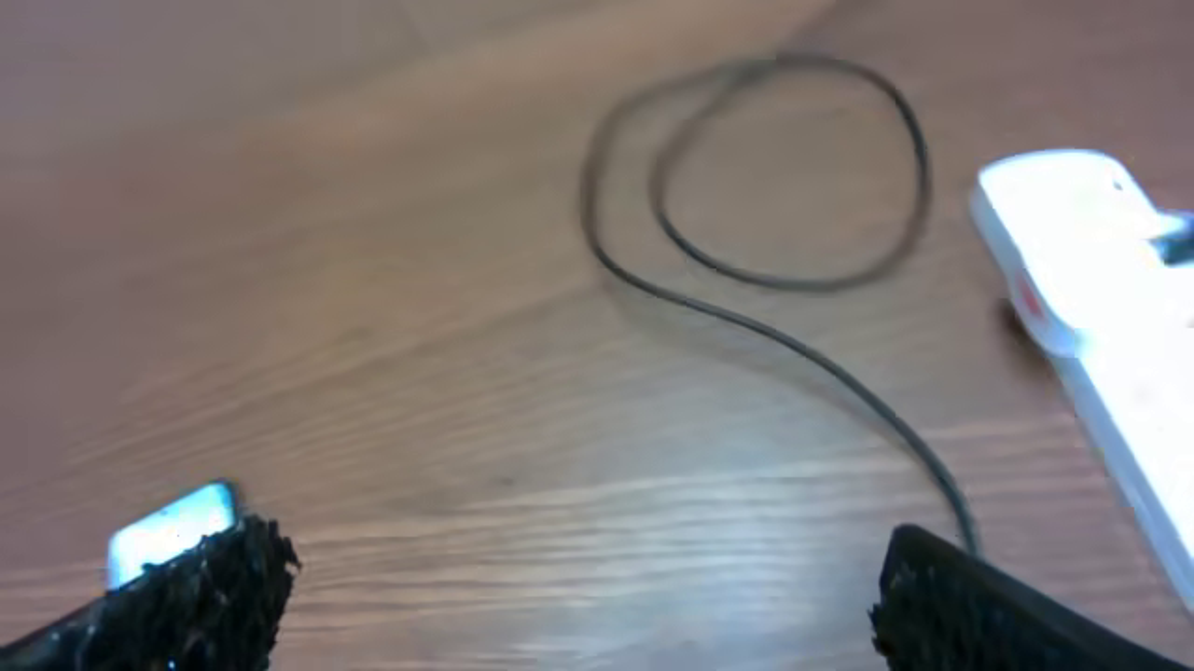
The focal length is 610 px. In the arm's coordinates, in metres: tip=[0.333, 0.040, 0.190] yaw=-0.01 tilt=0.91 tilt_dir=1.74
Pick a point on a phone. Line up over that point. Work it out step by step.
Phone: pixel (163, 534)
Going straight down, the gripper lands at: (690, 605)
Offset right in the image ≈ -0.296 m
Offset up in the image ≈ 0.036 m
Image right, in the arm's axes = (cos(yaw), sin(yaw)) = (cos(-0.01), sin(-0.01)) = (1.000, -0.010)
Image up, in the arm's axes = (-sin(yaw), cos(yaw)) = (0.010, 1.000)
Move = offset right · image right + offset up · image up = -0.296 · (1.000, -0.010) + 0.036 · (0.010, 1.000) = (-0.296, 0.039) m
New position = tip + move = (0.333, 0.040) + (-0.296, 0.039) = (0.037, 0.079) m
Distance to move = √((-0.296)² + 0.039²) = 0.299 m
Lined up before moving (within 0.02 m)? 0.299 ≥ 0.02, so no
